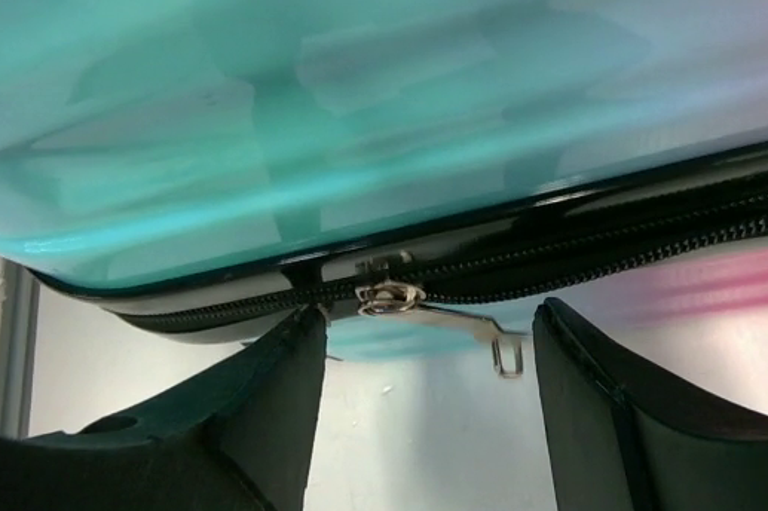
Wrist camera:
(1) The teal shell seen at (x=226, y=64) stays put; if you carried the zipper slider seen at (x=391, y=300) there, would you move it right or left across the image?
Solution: left
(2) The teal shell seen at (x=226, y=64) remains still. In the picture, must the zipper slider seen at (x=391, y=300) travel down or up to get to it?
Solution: up
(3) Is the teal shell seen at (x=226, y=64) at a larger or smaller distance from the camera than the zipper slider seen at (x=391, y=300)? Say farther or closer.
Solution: closer
